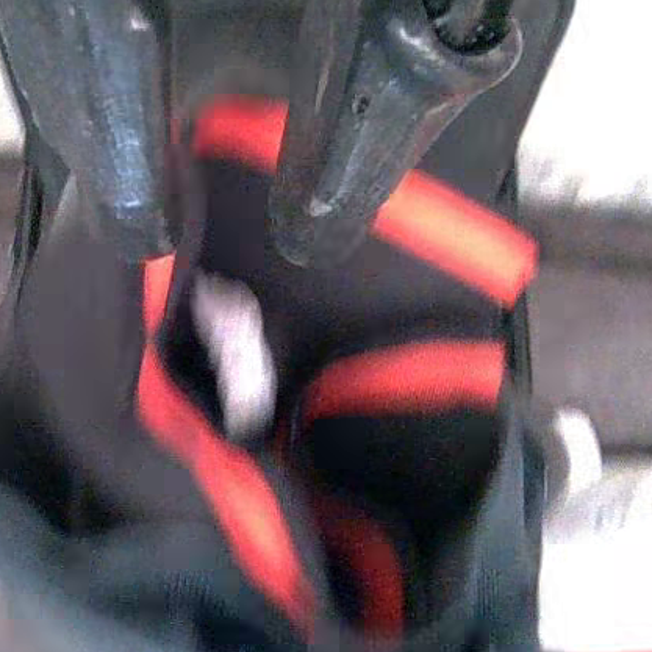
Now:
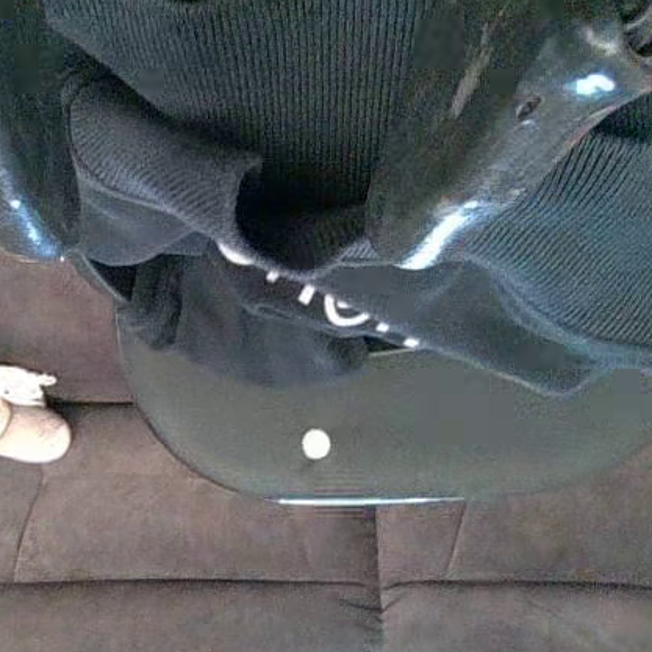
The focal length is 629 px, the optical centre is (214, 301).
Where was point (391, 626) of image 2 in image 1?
out of view
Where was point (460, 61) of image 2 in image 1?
on the gripper
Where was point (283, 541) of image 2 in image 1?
out of view
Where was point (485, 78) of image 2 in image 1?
on the gripper
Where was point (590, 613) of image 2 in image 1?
out of view
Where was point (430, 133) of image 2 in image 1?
on the gripper
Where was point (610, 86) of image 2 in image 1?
on the gripper
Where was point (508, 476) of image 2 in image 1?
out of view
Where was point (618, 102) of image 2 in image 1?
on the gripper
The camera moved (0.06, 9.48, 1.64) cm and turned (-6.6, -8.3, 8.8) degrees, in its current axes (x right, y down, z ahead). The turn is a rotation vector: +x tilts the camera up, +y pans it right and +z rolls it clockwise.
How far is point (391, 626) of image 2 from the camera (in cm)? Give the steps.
In image 1: out of view, so can't triangulate
Depth ~ 95.1 cm
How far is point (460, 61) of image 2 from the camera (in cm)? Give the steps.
In image 1: it moves with the camera, so can't triangulate
Depth ~ 7.1 cm
